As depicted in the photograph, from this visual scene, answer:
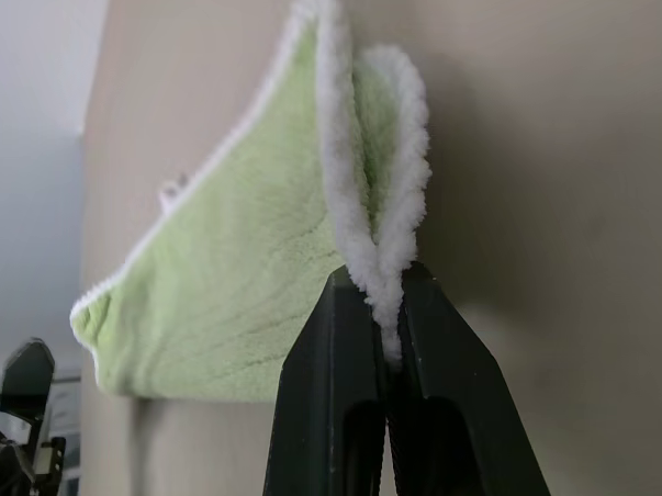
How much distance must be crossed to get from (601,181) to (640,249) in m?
0.014

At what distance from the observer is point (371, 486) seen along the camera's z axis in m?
0.062

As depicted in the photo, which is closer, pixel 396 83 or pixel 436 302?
pixel 436 302

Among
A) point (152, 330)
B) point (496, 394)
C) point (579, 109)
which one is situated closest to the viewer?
point (496, 394)

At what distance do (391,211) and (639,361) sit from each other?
0.052 metres

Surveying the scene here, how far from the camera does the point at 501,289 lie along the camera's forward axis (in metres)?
0.094

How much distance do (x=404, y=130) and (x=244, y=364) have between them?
0.098 m

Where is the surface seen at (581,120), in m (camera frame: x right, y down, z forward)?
(0.049, -0.025, 0.084)

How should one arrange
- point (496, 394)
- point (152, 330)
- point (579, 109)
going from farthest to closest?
point (152, 330) > point (579, 109) > point (496, 394)

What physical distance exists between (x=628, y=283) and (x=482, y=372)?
0.038m

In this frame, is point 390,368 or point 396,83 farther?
point 396,83

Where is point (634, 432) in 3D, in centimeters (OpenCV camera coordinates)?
(5.5, 3.3, 7.8)

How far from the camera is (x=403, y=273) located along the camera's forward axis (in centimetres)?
7.5

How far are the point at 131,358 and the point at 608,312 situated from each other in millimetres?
275

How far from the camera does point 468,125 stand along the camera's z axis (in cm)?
9.9

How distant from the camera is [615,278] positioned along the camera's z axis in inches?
3.13

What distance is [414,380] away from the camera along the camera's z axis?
2.47 inches

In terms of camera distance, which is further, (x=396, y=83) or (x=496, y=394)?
(x=396, y=83)

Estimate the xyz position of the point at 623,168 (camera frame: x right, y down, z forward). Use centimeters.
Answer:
(5.3, -1.5, 7.8)

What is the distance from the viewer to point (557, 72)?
87 mm

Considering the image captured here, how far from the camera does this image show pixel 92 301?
307 millimetres

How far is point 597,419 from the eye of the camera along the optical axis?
0.269 feet
